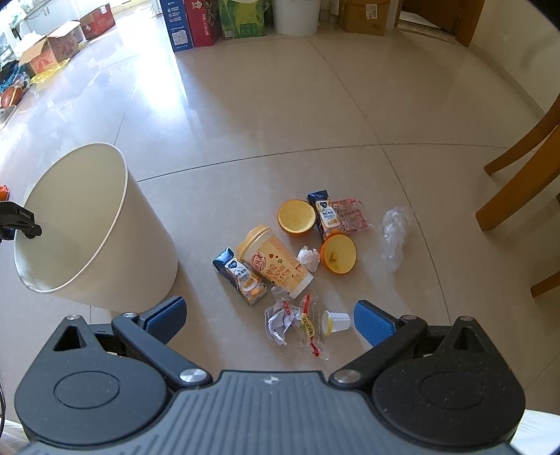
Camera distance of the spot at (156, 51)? 102.9 cm
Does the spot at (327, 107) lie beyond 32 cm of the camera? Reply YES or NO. YES
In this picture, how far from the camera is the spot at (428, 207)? 56.0 cm
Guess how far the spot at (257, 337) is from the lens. 45.0 cm
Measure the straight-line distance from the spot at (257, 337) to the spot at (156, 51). 145.8 cm
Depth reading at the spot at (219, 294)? 48.2 cm
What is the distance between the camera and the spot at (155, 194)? 58.5 cm
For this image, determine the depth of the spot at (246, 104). 73.5 cm
